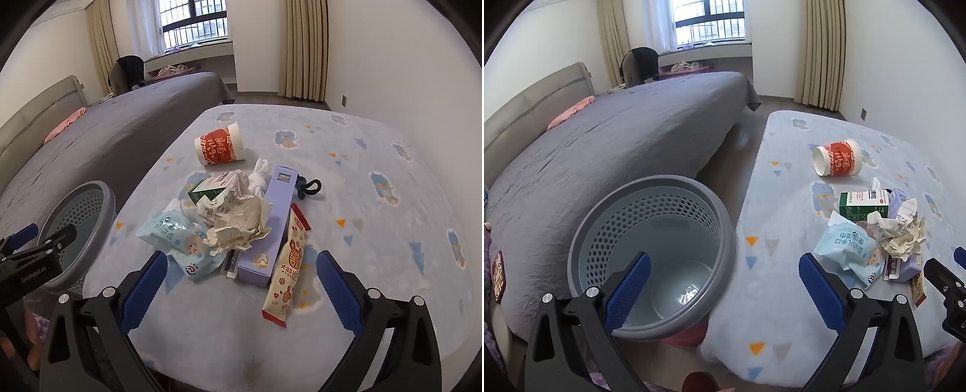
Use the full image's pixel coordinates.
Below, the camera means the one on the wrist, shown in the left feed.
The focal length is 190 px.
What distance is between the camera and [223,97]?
1.274 metres

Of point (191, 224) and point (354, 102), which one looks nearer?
point (191, 224)

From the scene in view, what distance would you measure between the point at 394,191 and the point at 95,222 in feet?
2.303

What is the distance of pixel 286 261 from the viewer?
17.2cm

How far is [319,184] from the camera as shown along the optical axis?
25.2 centimetres

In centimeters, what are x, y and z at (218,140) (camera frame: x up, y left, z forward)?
(11.0, 4.0, 29.5)

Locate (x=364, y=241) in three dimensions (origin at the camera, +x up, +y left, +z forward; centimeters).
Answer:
(-4.9, -16.6, 20.8)

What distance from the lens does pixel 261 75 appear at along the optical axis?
1.790 m

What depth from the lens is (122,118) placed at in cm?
60.9

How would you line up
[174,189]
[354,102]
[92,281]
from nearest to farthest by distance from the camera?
[92,281] → [174,189] → [354,102]

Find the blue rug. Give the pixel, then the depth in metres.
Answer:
[376,145], 0.370 metres

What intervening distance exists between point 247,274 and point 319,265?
0.274 ft

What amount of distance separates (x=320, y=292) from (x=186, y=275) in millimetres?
149

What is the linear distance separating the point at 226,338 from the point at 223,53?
2649 mm

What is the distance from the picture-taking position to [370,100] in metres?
0.747

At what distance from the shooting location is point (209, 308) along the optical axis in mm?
175

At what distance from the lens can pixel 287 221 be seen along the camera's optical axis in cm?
19.6

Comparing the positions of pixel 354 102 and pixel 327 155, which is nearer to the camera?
pixel 327 155
